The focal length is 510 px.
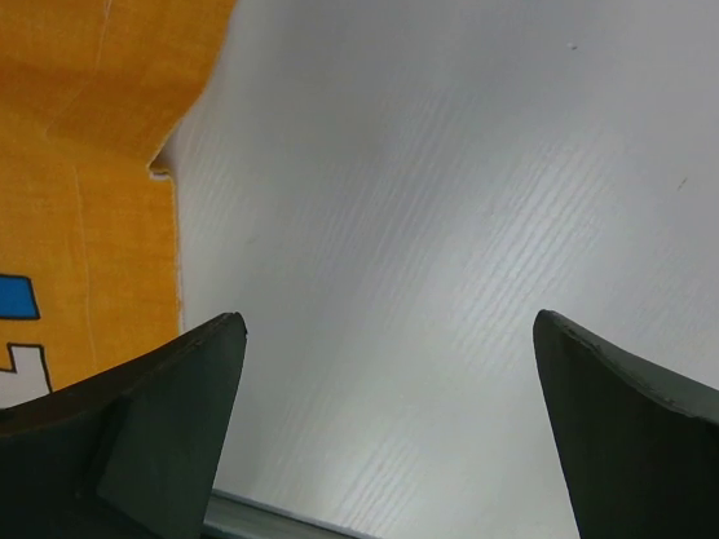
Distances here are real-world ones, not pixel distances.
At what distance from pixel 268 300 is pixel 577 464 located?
0.569 ft

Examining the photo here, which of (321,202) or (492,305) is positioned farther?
(492,305)

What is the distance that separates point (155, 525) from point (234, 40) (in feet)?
0.590

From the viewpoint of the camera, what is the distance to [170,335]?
265mm

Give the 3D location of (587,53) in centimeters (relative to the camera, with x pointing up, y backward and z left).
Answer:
(9.1, -20.5, -9.6)

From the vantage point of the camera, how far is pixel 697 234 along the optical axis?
0.236 m

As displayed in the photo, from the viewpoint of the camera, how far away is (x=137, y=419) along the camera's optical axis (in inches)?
3.54

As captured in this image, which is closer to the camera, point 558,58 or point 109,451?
point 109,451

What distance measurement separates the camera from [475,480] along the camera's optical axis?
12.03 inches

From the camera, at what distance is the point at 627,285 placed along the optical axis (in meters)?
0.248

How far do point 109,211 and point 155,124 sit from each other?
5.5 centimetres

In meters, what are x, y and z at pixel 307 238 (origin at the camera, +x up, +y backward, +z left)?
(0.015, -0.242, 0.025)

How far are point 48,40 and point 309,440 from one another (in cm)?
23.2

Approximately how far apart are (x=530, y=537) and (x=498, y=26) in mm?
307

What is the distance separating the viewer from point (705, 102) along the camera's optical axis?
0.212 m

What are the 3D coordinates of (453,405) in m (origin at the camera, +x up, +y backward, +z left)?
(-0.076, -0.282, -0.053)

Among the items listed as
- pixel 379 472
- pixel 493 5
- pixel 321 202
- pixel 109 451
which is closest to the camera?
pixel 109 451

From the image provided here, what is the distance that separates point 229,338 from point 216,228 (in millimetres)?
114

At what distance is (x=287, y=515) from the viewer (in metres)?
0.320

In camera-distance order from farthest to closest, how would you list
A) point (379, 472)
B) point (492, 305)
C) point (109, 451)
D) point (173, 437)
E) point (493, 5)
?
1. point (379, 472)
2. point (492, 305)
3. point (493, 5)
4. point (173, 437)
5. point (109, 451)

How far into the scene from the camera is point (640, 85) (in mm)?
210

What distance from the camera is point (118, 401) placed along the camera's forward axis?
8.5 centimetres
